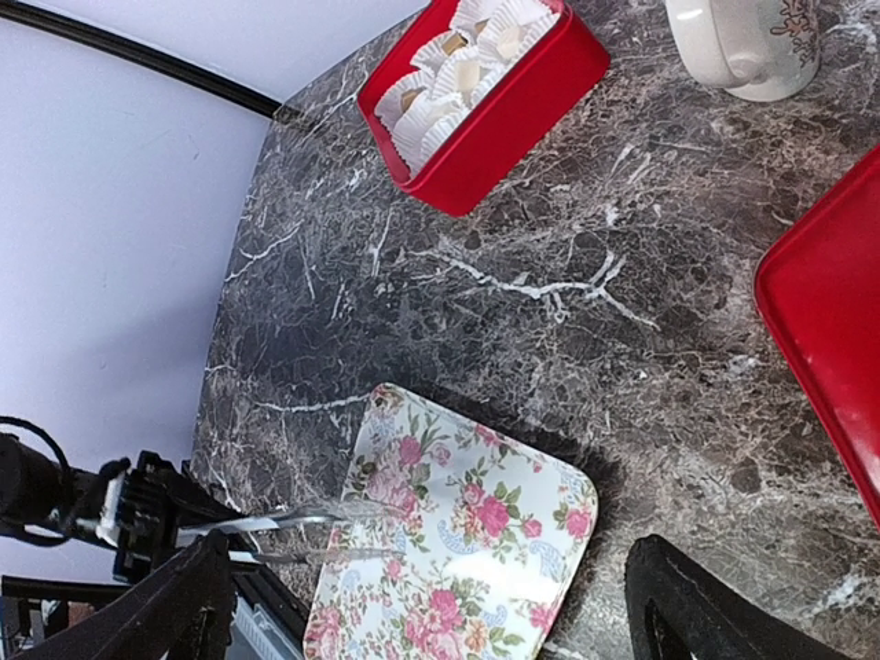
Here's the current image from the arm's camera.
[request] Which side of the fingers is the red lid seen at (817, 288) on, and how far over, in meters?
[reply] Right: 0.183 m.
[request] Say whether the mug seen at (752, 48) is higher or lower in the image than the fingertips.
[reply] Higher.
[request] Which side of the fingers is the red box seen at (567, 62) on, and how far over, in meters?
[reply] Right: 0.092 m.
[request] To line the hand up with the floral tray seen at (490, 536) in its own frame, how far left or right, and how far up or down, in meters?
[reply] Right: 0.039 m, down: 0.151 m.
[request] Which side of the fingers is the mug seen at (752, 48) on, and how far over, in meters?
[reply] Right: 0.154 m.
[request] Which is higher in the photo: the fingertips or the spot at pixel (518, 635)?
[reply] The fingertips.
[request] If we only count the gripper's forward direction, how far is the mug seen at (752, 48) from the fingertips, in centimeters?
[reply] 14.1 cm.
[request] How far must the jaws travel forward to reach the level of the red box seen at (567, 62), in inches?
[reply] 10.3 in.
